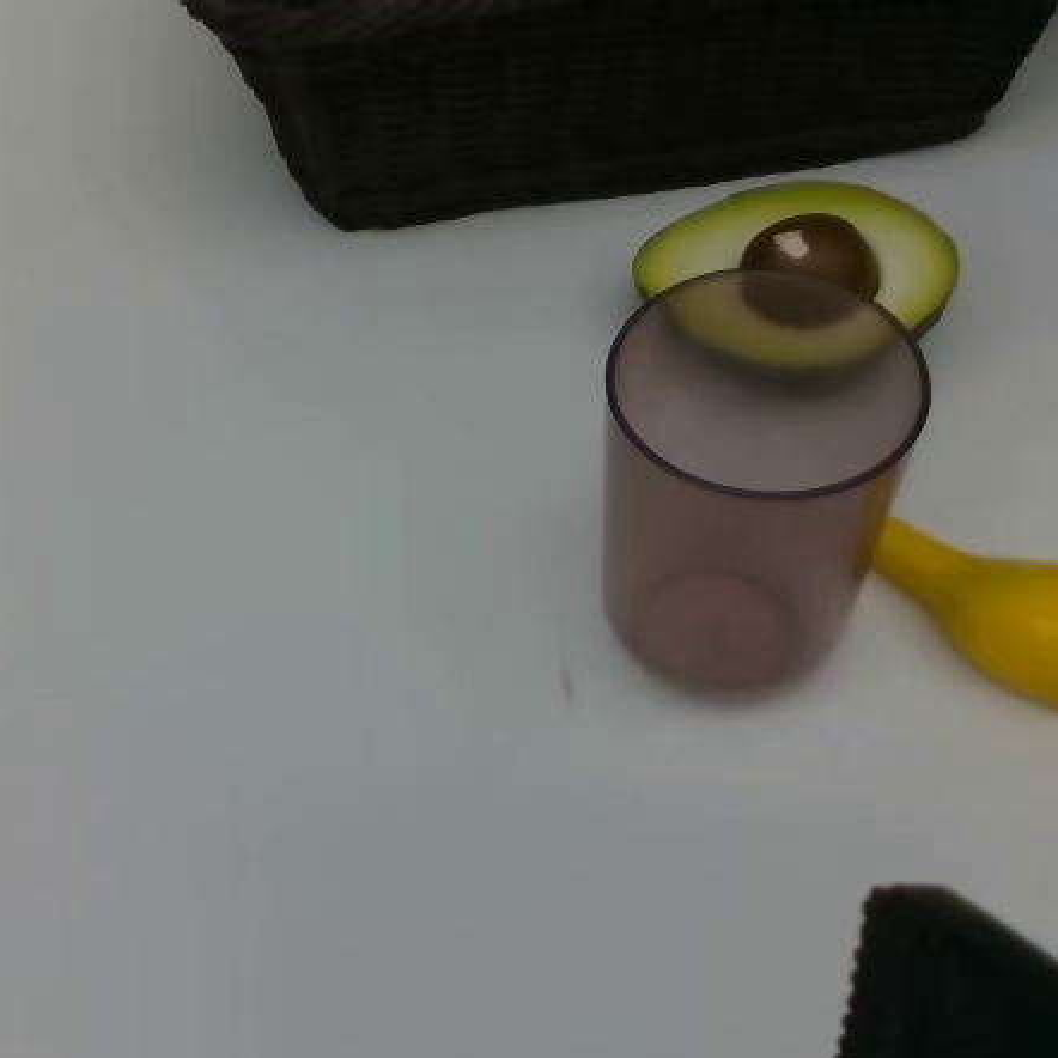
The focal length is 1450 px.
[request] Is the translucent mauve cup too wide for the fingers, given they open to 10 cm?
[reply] No
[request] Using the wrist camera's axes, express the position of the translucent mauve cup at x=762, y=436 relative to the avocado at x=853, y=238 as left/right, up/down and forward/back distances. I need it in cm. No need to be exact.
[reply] Left 5 cm, down 6 cm, back 7 cm
